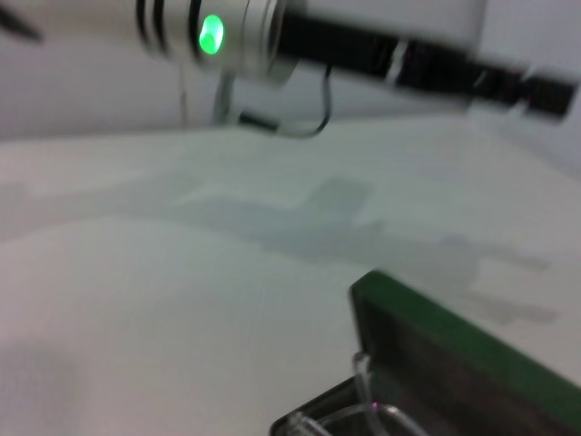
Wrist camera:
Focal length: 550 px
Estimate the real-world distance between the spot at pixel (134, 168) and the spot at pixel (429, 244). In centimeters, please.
It's about 31 cm.

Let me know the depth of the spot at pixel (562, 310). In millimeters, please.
Looks like 368 mm.

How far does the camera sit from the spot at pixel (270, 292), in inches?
About 15 in from the camera.

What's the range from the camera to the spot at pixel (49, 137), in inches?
Estimated at 26 in.

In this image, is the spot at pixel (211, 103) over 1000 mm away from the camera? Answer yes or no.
no

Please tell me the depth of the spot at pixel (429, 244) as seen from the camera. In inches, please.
About 17 in from the camera.

